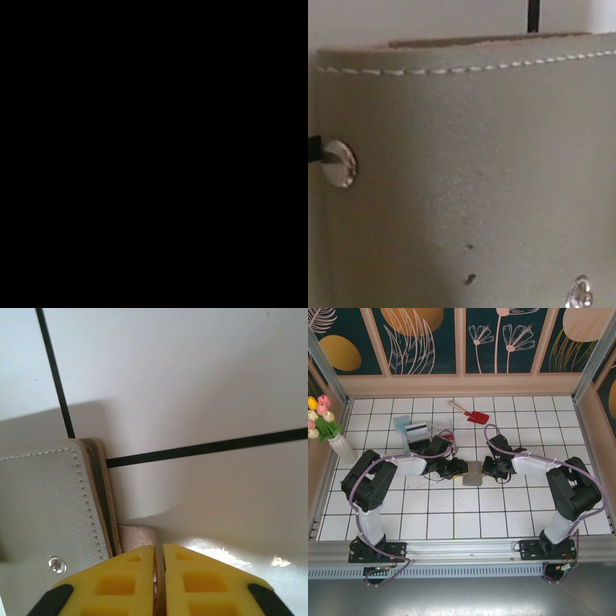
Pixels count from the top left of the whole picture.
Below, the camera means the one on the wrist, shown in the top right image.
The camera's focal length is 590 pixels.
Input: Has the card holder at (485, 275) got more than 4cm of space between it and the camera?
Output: yep
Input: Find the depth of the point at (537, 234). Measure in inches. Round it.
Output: 4
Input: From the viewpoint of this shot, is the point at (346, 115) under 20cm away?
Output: yep
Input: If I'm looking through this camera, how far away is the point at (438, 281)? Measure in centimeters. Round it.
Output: 9
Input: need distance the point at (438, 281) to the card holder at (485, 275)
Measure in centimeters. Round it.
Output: 1
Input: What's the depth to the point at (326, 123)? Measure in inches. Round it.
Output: 3
